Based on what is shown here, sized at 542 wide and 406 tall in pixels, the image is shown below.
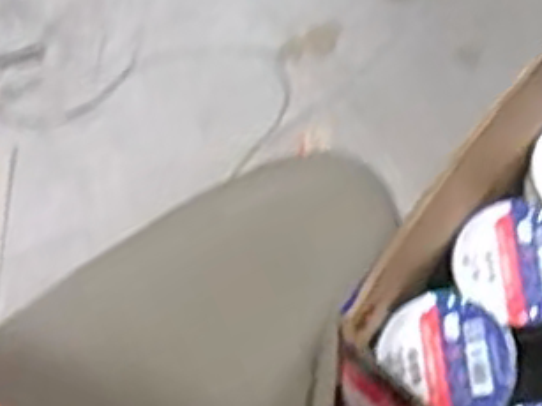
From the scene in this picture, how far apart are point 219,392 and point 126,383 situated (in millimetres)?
46

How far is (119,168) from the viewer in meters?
1.216

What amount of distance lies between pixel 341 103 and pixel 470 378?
0.725 metres

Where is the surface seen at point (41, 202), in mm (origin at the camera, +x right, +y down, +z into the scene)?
(-253, -2, 1209)

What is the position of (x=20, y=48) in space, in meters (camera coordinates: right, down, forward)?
(-0.287, -0.177, 1.242)

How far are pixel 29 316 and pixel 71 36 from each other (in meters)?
0.734

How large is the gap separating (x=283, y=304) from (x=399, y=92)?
0.680 metres

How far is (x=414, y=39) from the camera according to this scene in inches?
48.10

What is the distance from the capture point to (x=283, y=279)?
0.574m

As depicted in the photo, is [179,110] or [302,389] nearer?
[302,389]

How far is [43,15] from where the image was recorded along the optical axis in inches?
49.32

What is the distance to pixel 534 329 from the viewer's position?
21.88 inches

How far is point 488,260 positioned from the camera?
22.07 inches

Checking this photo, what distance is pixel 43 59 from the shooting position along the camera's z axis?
1.237 meters

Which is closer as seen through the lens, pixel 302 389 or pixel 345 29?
pixel 302 389

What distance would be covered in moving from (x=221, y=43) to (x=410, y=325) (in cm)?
75.6

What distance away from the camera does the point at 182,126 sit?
3.978 ft

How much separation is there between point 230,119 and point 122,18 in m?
0.174

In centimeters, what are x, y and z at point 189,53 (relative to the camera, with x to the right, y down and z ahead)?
(-9.3, -17.1, 123.2)

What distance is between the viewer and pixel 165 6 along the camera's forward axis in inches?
49.07
